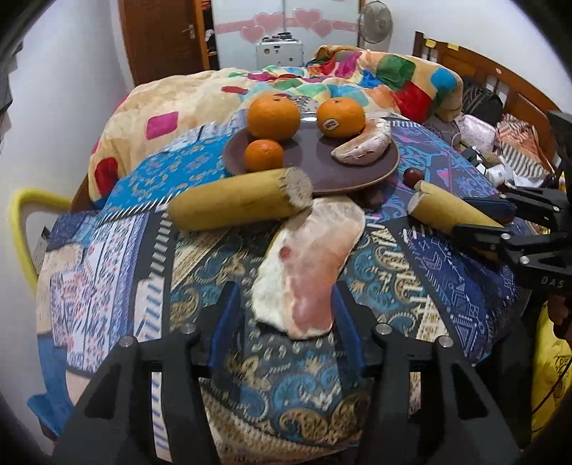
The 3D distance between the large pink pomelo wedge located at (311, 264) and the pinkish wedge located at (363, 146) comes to 5.4 inches.
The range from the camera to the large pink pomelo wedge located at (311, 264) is 5.2 inches.
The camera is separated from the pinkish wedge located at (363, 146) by 7.8 inches.
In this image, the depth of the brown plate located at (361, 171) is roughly 7.9 inches.
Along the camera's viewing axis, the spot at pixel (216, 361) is 2.5 inches out.
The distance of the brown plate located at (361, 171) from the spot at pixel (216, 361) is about 7.8 inches.
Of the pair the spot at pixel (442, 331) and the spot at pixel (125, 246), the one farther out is the spot at pixel (125, 246).
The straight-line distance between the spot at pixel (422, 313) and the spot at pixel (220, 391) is 5.1 inches.
